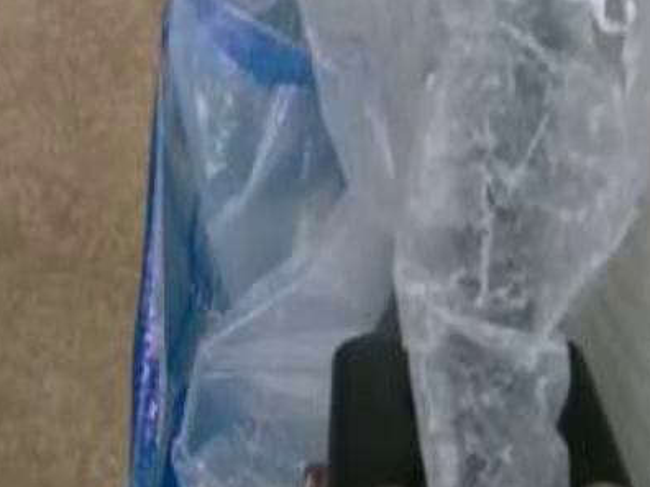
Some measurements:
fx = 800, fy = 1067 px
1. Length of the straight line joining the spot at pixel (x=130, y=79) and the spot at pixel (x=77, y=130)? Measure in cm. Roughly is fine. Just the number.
4
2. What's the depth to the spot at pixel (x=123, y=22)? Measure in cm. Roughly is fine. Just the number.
50
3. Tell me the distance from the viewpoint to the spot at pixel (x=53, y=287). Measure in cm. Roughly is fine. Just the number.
42
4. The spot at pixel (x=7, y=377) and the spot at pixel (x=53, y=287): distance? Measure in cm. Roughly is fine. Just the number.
4
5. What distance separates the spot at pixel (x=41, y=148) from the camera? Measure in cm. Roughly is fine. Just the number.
45
